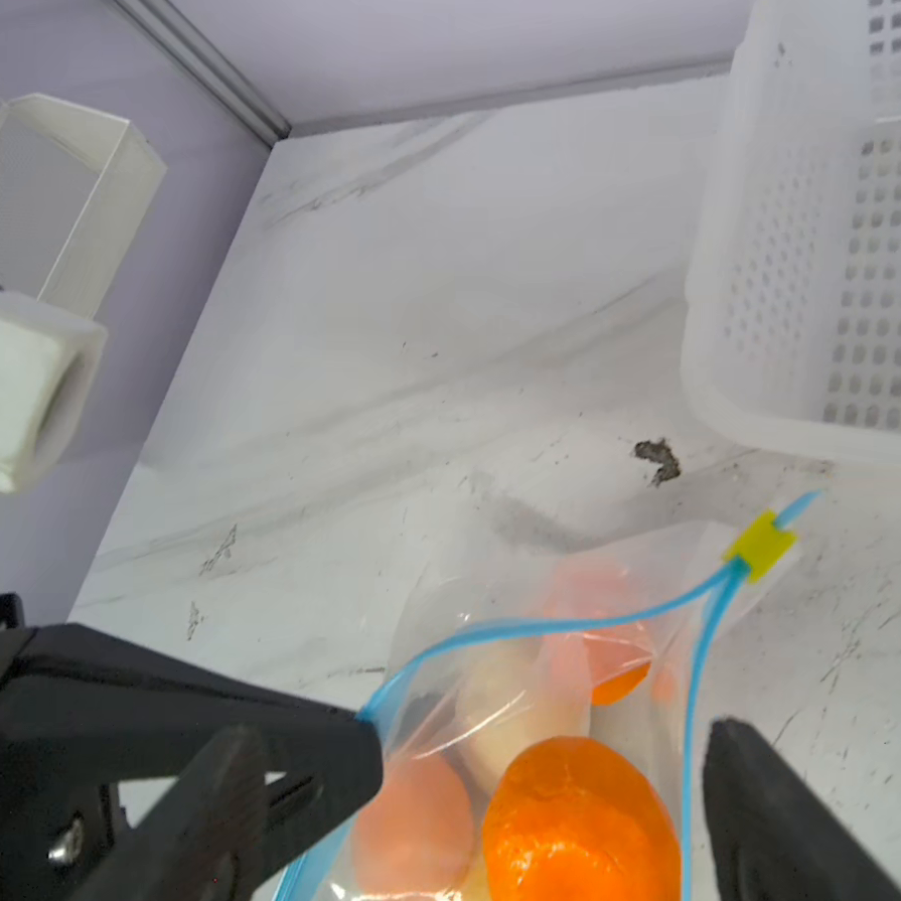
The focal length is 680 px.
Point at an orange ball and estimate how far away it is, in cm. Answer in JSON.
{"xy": [578, 834], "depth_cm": 18.8}
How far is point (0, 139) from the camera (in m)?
0.578
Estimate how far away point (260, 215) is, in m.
0.744
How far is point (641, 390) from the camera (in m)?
0.428
